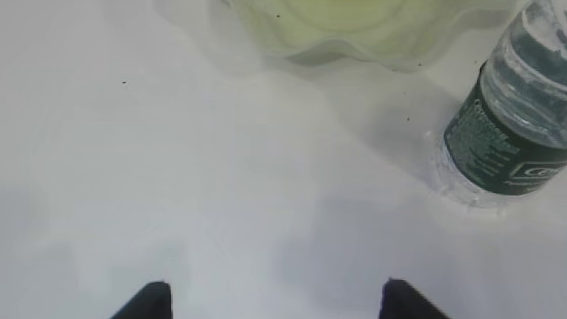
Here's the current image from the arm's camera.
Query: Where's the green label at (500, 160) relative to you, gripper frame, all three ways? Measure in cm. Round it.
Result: right 11 centimeters, then up 0 centimeters, then forward 12 centimeters
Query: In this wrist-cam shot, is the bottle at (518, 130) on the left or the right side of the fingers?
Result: right
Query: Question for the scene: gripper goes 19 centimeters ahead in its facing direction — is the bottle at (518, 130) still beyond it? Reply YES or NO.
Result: NO
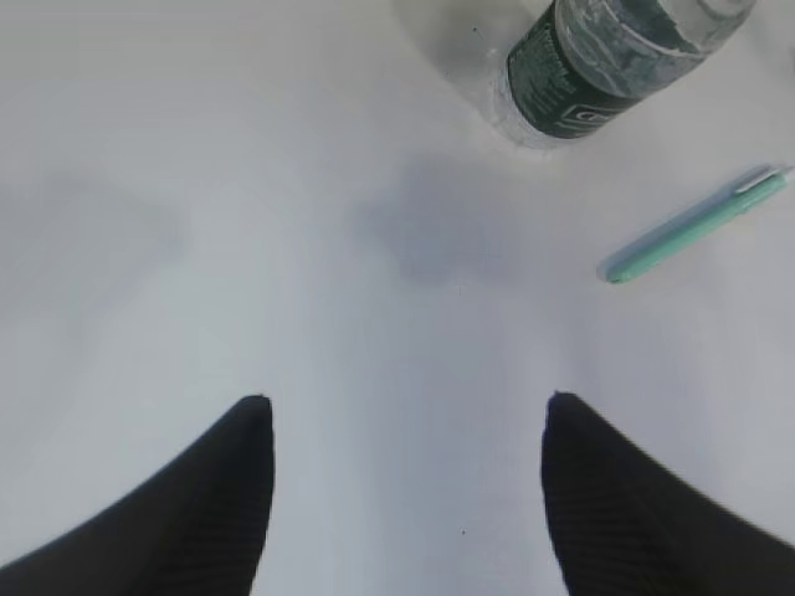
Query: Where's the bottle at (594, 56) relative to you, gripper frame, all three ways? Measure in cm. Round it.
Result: right 7 centimeters, then up 7 centimeters, then forward 15 centimeters
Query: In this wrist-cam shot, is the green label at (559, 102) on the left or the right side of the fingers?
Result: right
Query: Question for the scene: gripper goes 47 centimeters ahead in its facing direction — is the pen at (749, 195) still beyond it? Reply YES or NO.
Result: NO
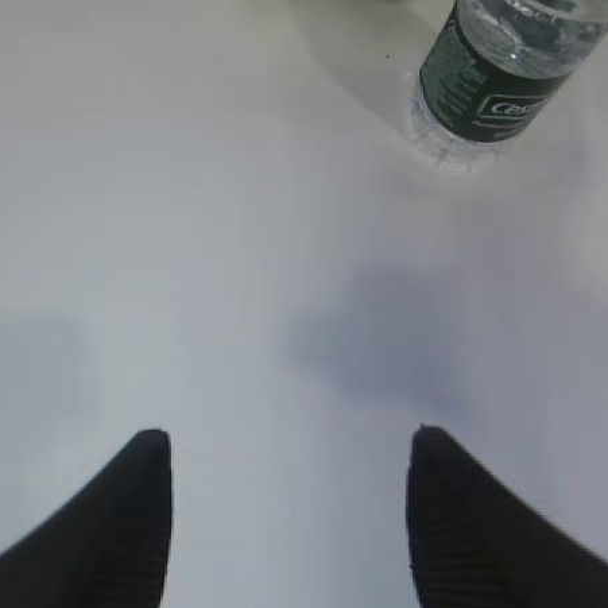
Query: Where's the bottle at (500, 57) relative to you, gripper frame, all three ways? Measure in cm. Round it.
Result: right 9 centimeters, then up 7 centimeters, then forward 19 centimeters
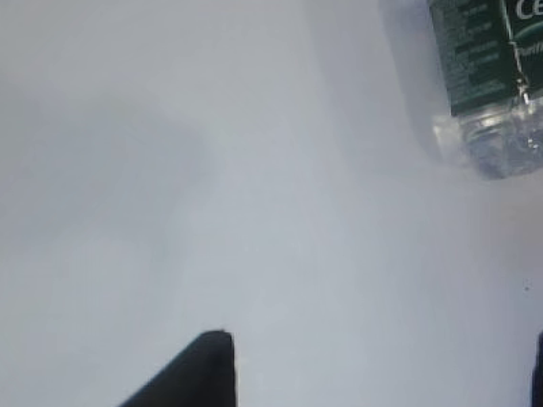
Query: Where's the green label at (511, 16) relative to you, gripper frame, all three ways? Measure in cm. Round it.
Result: right 5 centimeters, then up 5 centimeters, then forward 15 centimeters
